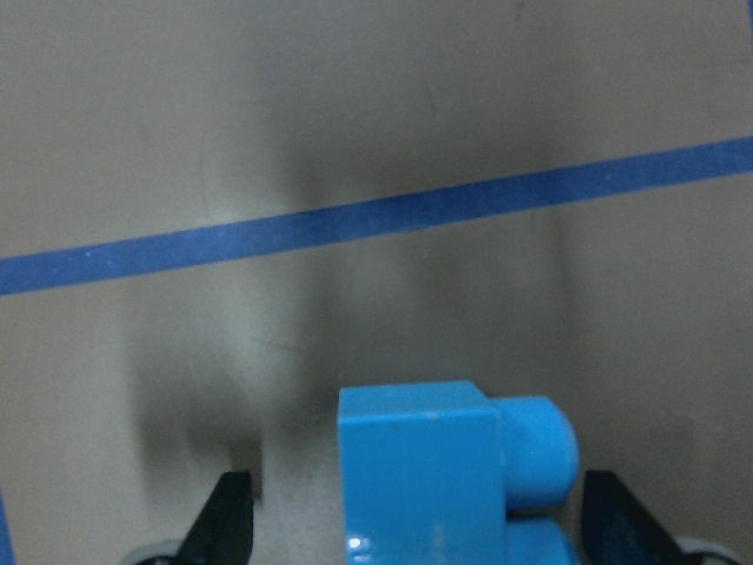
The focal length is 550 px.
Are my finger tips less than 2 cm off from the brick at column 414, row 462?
no
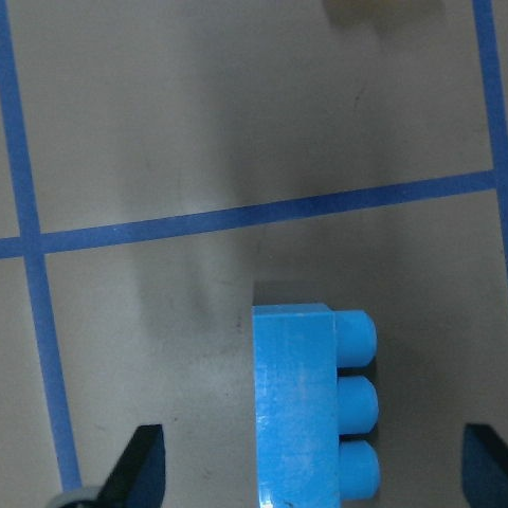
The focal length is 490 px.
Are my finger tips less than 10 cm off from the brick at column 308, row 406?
yes
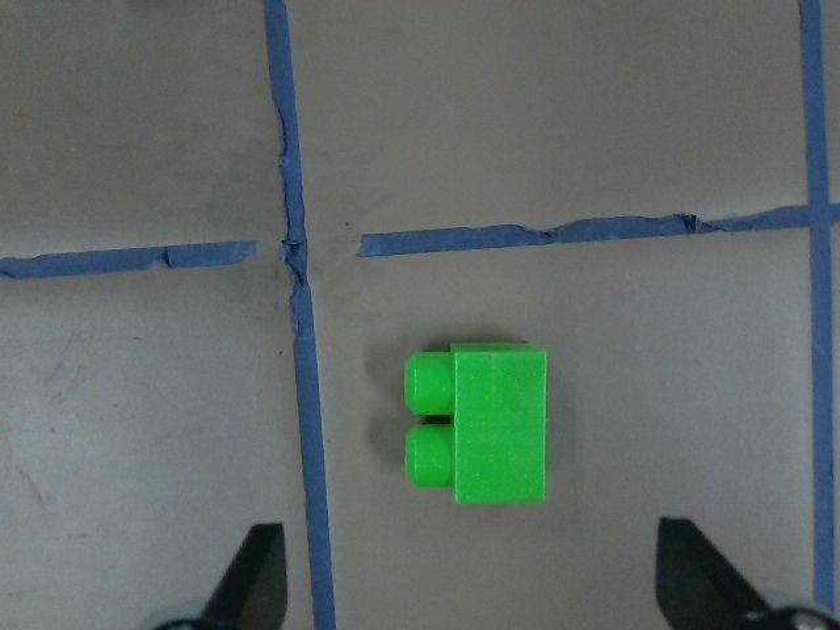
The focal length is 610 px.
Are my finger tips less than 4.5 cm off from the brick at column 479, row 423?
no
